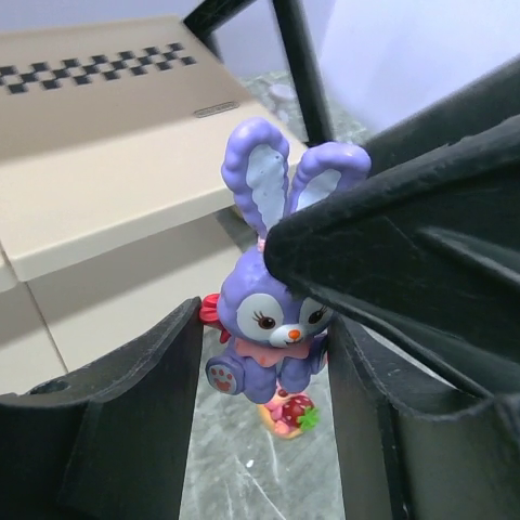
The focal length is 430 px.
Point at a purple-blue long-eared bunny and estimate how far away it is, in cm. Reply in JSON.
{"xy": [256, 163], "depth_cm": 9.6}
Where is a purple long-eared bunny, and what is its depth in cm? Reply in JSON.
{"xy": [275, 327], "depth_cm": 11.7}
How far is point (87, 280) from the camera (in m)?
0.465
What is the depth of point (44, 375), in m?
0.398
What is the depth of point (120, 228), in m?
0.270
